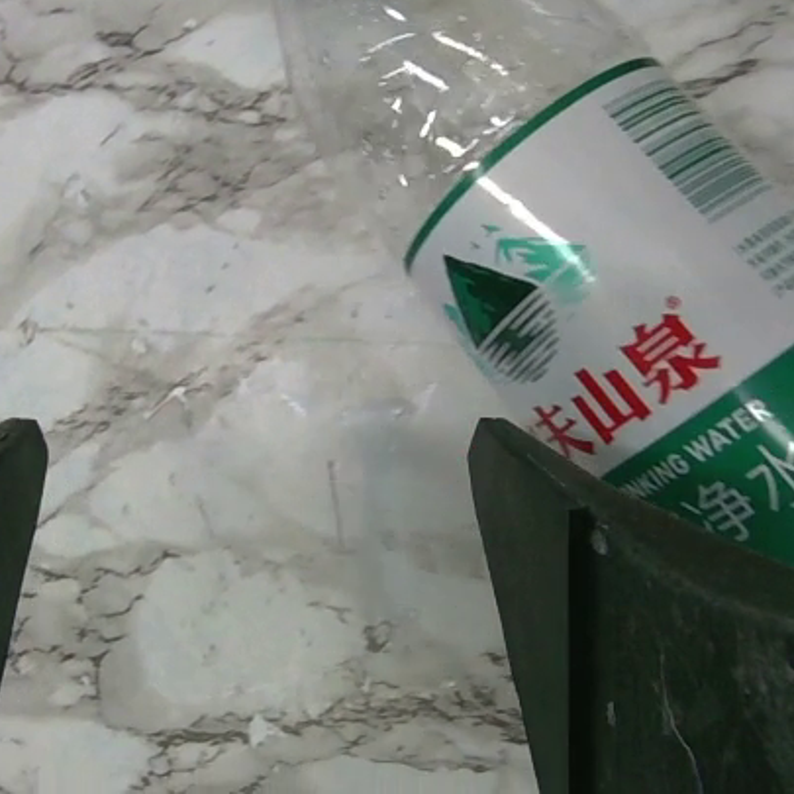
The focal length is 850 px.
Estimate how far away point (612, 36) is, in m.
0.15
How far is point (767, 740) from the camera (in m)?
0.06
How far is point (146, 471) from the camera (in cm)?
24.1
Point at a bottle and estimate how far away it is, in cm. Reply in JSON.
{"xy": [691, 347], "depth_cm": 13.2}
